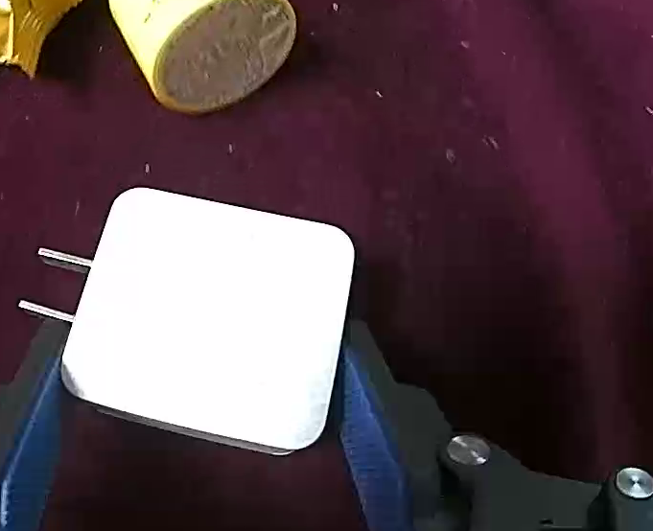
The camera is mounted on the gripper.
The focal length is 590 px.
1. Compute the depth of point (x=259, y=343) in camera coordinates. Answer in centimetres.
About 10.6 centimetres.
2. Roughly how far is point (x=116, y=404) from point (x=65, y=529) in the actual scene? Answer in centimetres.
I'd say 4.0 centimetres.
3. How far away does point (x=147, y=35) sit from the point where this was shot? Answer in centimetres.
About 12.2 centimetres from the camera.
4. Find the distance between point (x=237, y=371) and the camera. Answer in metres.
It's about 0.104 metres away.
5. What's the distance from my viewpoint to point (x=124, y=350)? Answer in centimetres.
10.2 centimetres, roughly.
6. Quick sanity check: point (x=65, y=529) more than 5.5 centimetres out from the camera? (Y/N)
Y.
